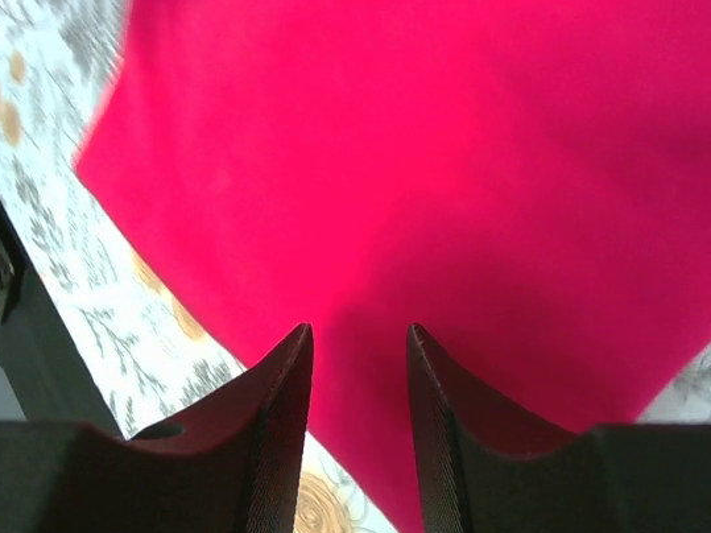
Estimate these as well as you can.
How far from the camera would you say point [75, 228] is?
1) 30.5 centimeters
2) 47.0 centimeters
1
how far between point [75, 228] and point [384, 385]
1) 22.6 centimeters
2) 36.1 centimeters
1
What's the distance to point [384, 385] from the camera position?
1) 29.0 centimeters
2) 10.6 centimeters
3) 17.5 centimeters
3
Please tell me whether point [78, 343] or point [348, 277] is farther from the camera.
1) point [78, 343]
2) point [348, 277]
1
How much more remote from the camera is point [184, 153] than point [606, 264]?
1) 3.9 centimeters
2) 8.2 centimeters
2
